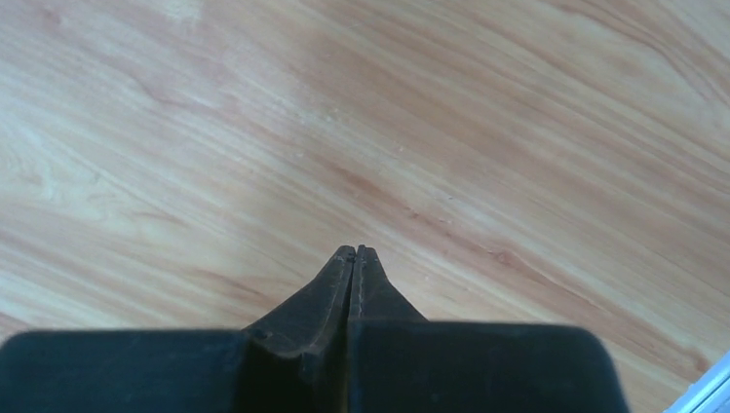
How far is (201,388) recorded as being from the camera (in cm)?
3.1

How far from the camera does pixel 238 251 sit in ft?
0.793

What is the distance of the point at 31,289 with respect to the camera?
0.261m

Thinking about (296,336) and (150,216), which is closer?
(296,336)

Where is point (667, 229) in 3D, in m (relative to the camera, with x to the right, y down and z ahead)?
(0.161, 0.012, 0.219)

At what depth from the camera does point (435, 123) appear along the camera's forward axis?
21.0cm

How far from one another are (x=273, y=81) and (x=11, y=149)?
0.155 m

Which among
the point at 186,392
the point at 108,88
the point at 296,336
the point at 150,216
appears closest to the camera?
the point at 186,392

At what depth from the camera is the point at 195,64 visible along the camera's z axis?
0.208 meters

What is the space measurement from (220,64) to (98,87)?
0.067 m

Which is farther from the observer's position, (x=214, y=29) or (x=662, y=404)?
(x=662, y=404)

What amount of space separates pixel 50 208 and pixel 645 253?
1.104 ft

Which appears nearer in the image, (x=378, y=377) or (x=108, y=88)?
(x=378, y=377)

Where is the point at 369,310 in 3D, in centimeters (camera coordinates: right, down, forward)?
(0.1, 2.2, 8.7)

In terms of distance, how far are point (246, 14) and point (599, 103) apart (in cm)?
17.6

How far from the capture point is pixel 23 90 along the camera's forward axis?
0.718ft

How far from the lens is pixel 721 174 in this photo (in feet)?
0.682

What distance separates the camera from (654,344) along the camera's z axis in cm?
24.3

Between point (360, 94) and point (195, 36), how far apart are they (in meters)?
0.085

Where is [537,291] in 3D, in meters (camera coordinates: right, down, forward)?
(0.098, 0.049, 0.237)

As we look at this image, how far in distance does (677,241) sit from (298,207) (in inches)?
8.07

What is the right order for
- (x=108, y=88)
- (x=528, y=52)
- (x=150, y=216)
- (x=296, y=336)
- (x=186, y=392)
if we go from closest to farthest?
(x=186, y=392), (x=296, y=336), (x=528, y=52), (x=108, y=88), (x=150, y=216)

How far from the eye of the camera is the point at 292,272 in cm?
24.4
